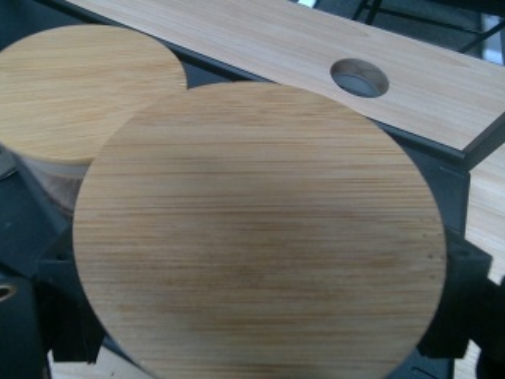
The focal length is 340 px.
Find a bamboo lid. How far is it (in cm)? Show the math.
Pixel: (258, 229)
Opposite edges: (73, 230), (442, 230)
Apparent span = 442 − 73 = 369 px
Actual span ≈ 6.1 cm
Distance from the camera = focal length × actual span ÷ apparent span = 340 × 6.1 ÷ 369 = 5.6 cm
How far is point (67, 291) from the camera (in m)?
0.072
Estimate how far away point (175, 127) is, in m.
0.067
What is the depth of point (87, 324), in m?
0.073
